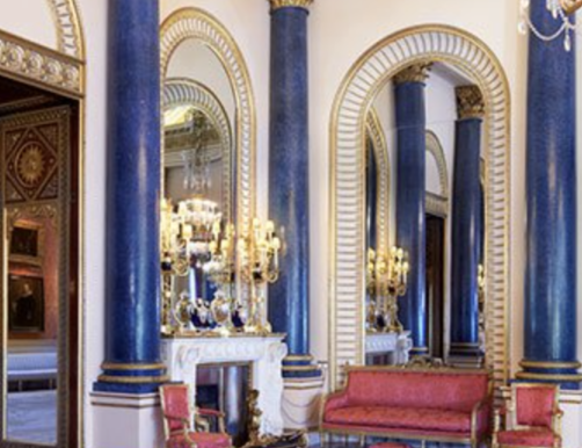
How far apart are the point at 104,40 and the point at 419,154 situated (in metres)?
6.26

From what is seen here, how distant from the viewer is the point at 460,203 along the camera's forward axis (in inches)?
586

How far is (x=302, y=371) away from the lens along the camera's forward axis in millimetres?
10236

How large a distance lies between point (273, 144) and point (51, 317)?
3.28m

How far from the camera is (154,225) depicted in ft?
26.9

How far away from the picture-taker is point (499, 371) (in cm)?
938

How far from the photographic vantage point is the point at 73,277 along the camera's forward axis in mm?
8059

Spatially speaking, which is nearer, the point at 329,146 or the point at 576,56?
the point at 576,56

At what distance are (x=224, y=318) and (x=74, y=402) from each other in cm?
197

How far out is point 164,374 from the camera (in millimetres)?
8135

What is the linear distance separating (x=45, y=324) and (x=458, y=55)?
500cm

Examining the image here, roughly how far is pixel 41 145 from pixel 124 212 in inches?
40.4

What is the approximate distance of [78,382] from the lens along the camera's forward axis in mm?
7990

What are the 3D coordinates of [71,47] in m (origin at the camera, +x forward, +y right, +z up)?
(7.85, -1.84, 1.49)

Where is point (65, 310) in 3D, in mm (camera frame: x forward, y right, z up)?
(8122, -1914, -725)

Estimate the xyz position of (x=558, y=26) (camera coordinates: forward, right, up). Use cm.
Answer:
(883, 259, 192)

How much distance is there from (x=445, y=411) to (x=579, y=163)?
2.74 metres

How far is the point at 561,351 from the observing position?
28.4 feet

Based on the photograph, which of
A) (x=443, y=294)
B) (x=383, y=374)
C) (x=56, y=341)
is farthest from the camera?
(x=443, y=294)

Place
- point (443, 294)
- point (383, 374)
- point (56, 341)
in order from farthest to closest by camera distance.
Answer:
point (443, 294) > point (383, 374) > point (56, 341)

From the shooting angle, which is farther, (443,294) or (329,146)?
(443,294)

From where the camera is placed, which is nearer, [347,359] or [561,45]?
[561,45]

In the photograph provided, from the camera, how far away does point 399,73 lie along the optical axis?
1323 centimetres
